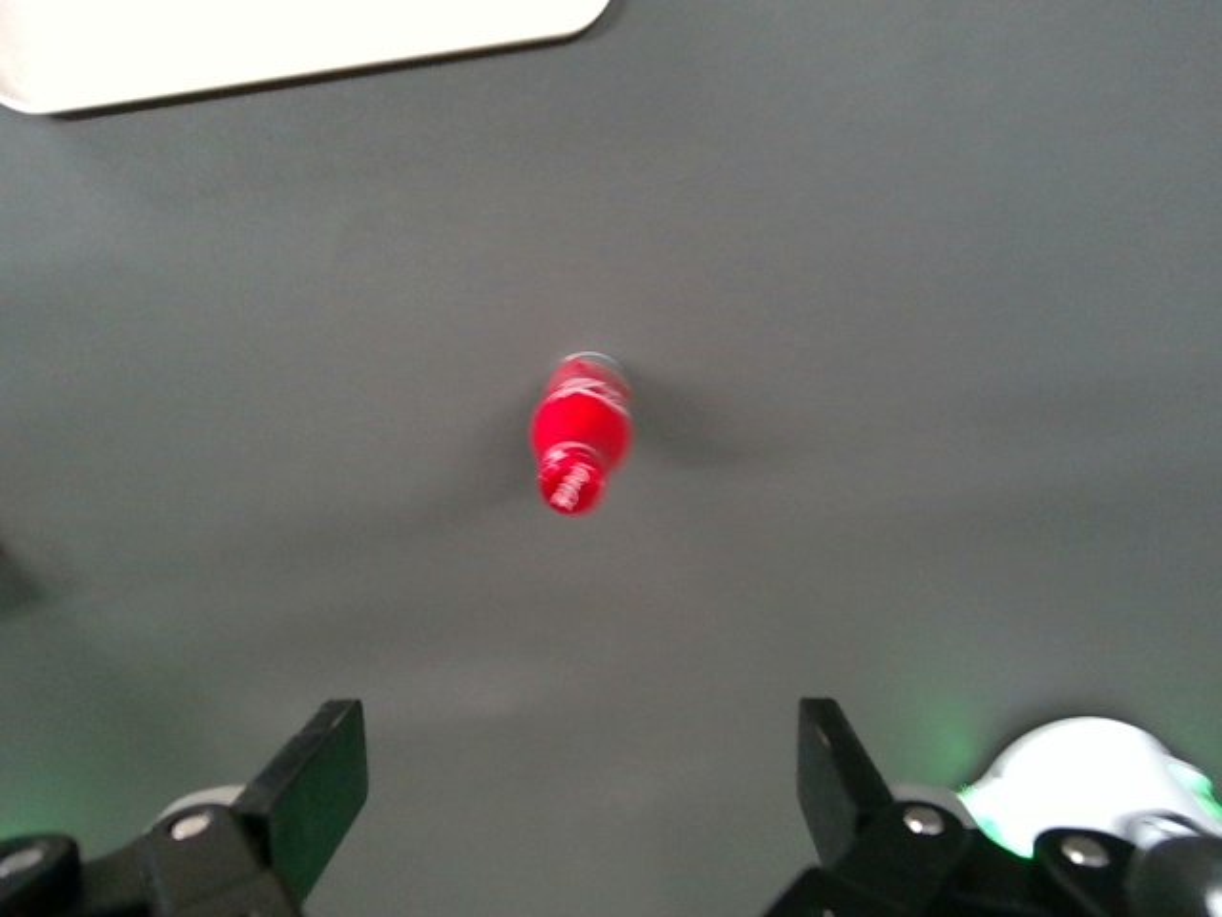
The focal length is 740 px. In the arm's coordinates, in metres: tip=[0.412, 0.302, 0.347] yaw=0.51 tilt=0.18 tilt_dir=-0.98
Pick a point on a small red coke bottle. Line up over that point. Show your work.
Small red coke bottle: pixel (583, 425)
Where the gripper would land: (594, 432)
Gap right in the picture ≈ -0.006 m
Gap up in the picture ≈ 0.003 m
Picture right, in the arm's axes = (cos(yaw), sin(yaw)) = (cos(0.51), sin(0.51)) = (0.873, 0.488)
Picture up, in the arm's axes = (-sin(yaw), cos(yaw)) = (-0.488, 0.873)
Move = gap right · picture right + gap up · picture up = -0.006 · (0.873, 0.488) + 0.003 · (-0.488, 0.873) = (-0.007, 0.000) m
Target = tip + move = (0.412, 0.302) + (-0.007, 0.000) = (0.405, 0.302) m
Length of the move = √((-0.007)² + 0.000²) = 0.007 m
Lined up before the move (within 0.02 m)? 0.007 < 0.02, so yes
